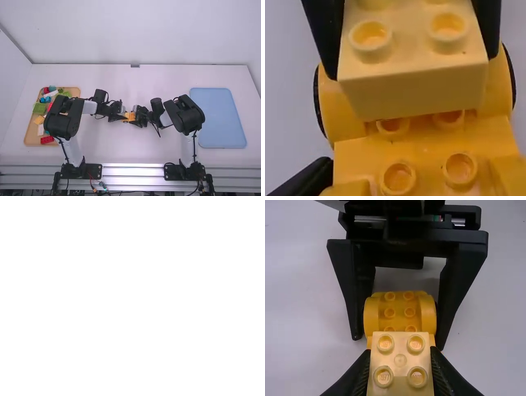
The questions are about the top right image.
1. the move, not forward, that aims the claw at the block at [412, 38]? No need to be exact.
1 centimetre to the left, 5 centimetres up
